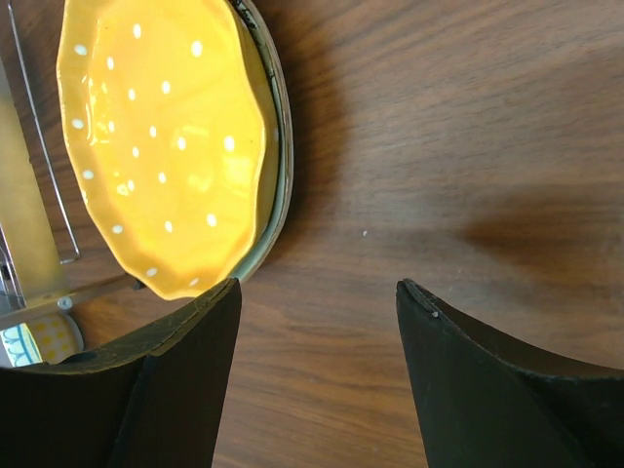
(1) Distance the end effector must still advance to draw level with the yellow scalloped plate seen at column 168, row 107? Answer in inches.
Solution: 4.7 inches
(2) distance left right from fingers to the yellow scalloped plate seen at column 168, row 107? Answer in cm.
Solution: 8.7 centimetres to the left
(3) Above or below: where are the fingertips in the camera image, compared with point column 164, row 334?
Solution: above
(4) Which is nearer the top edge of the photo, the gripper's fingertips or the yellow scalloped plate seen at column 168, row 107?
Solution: the yellow scalloped plate seen at column 168, row 107
